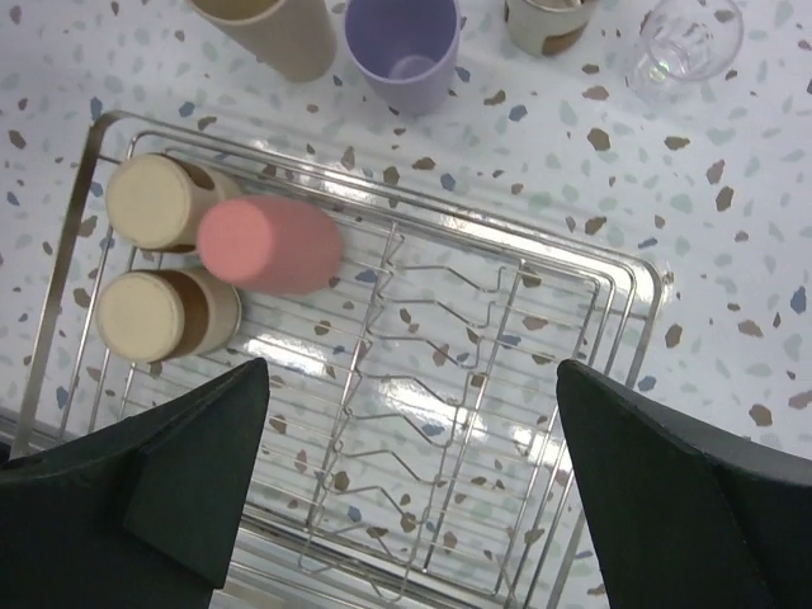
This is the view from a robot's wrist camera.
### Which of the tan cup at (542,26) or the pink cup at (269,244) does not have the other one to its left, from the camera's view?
the pink cup

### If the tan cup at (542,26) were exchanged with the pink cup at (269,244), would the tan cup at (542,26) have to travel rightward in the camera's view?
no

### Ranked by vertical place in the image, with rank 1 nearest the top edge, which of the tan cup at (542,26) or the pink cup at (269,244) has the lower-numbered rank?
the tan cup

